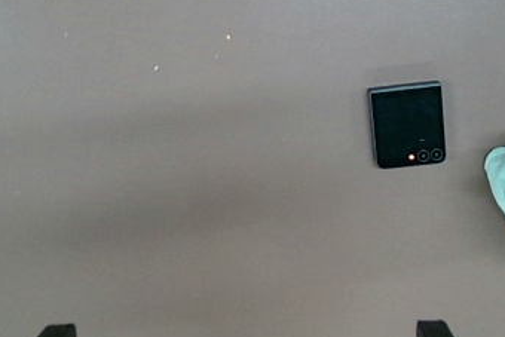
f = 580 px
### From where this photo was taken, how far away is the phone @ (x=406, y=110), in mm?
About 583 mm.

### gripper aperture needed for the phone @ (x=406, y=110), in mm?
I'd put it at 74 mm.

